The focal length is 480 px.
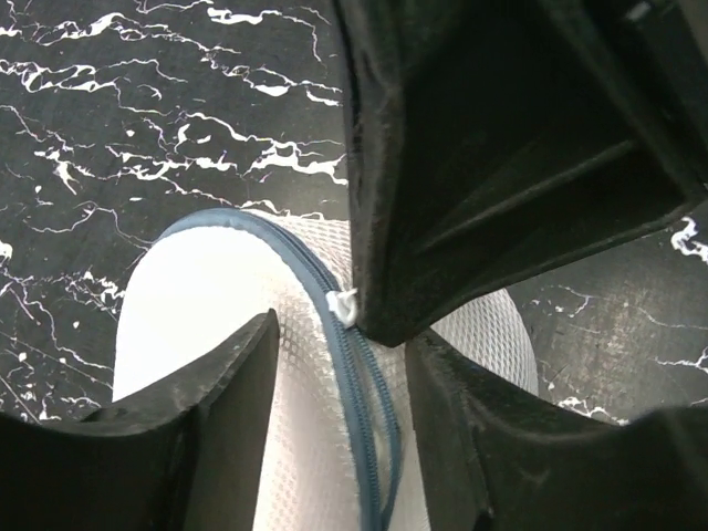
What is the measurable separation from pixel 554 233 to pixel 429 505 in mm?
65

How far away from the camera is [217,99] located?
0.368 m

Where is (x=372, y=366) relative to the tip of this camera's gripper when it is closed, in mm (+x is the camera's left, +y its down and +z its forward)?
(-9, 7, -22)

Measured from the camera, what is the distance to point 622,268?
27.8 centimetres

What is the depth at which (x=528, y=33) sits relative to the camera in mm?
76

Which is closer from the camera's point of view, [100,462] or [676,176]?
[100,462]

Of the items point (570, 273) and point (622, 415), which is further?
point (570, 273)

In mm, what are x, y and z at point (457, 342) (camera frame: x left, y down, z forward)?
(-35, 26, 163)

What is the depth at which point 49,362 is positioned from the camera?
13.34 inches

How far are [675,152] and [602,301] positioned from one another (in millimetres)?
221

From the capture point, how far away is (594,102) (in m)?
0.080

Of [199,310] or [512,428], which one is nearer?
[512,428]

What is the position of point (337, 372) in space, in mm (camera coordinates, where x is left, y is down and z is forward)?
(4, 28, 126)

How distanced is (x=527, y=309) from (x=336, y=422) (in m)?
0.190

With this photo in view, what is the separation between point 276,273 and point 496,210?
3.00 inches

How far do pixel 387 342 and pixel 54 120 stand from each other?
40.4 centimetres

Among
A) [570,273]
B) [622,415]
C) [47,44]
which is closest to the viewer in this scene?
[622,415]

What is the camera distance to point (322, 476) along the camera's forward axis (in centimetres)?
13.3

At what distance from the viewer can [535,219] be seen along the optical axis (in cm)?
10.5

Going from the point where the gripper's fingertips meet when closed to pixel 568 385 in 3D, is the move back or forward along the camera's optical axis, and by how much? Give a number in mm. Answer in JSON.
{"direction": "forward", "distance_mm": 119}

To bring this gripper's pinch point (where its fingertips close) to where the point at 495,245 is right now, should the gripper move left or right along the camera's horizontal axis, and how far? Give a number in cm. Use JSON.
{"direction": "right", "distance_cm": 3.7}

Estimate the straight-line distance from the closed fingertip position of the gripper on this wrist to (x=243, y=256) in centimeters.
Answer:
4.0

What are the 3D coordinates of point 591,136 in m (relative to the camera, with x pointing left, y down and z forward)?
(-0.041, -0.022, 0.083)

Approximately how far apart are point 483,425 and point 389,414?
62 mm

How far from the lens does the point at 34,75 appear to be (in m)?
0.417

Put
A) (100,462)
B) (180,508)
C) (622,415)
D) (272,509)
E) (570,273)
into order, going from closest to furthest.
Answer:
(100,462), (180,508), (272,509), (622,415), (570,273)

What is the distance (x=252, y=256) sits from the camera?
155 mm
